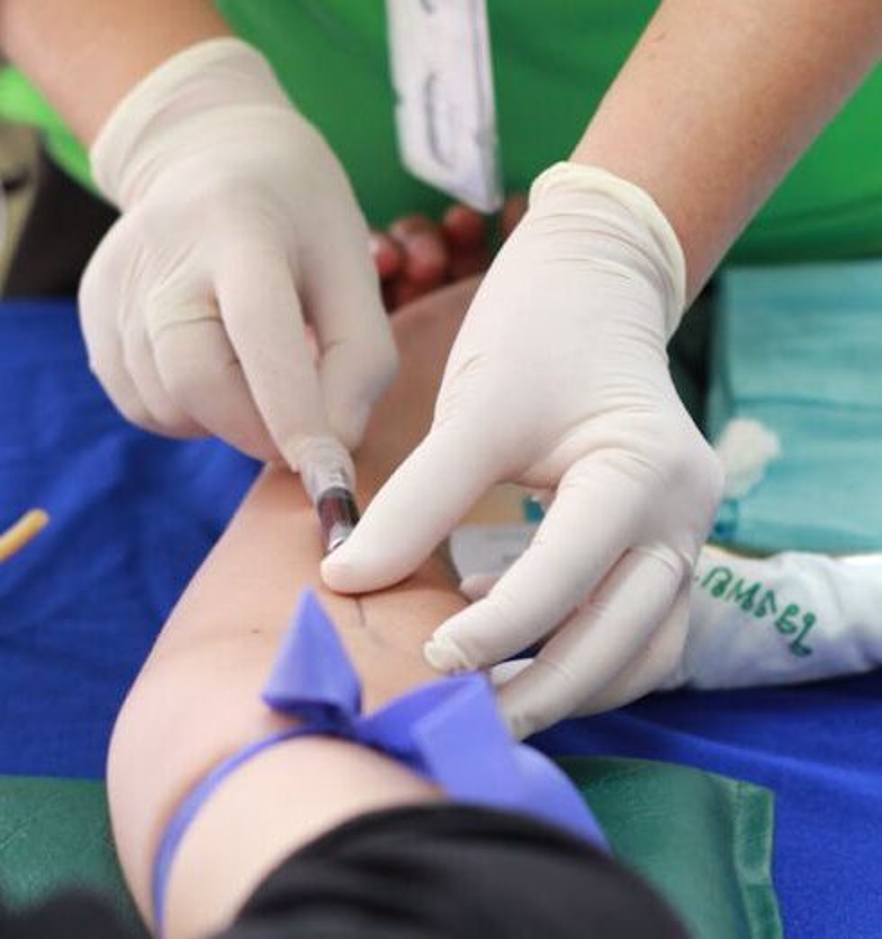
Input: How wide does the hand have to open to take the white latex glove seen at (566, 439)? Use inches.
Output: about 4 inches
